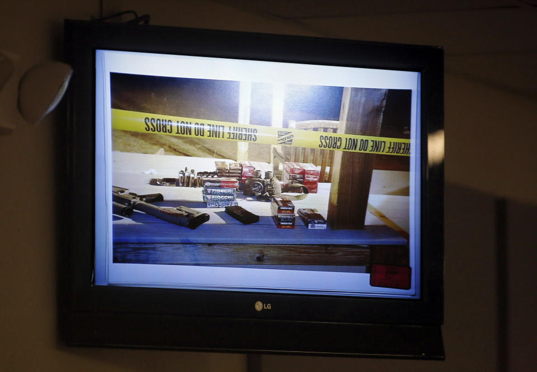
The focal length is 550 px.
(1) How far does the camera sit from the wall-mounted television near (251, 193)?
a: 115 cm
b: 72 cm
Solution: a
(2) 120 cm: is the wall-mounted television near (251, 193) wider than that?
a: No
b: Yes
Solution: a
